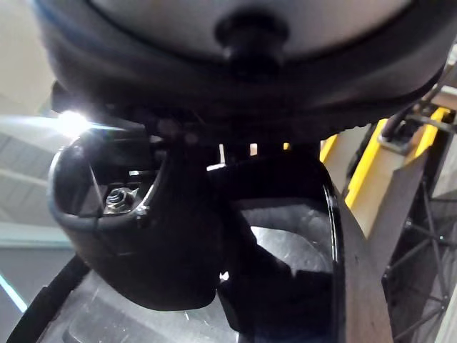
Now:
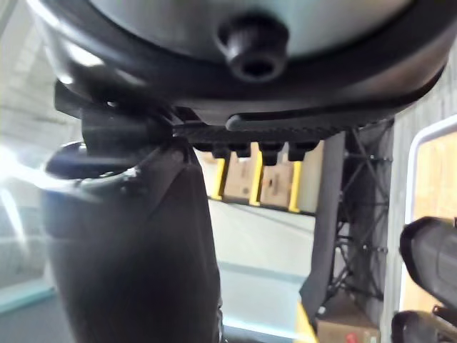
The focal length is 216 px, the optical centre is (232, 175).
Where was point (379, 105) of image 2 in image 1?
on the gripper
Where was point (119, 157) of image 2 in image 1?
moved
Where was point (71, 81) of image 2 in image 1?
moved
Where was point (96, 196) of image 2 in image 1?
moved
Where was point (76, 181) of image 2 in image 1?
moved
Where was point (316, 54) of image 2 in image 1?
on the gripper
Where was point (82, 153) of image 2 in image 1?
moved
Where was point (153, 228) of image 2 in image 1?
moved
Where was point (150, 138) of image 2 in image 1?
moved
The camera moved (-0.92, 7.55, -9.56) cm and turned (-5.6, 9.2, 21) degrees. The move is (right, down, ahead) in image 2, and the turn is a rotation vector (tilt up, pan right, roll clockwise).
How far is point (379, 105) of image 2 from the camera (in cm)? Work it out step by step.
Same point in image 1: it moves with the camera, so can't triangulate
Estimated depth ≈ 6.0 cm
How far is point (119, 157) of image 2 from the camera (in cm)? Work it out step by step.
Same point in image 1: it moved, so can't triangulate
Estimated depth ≈ 6.0 cm
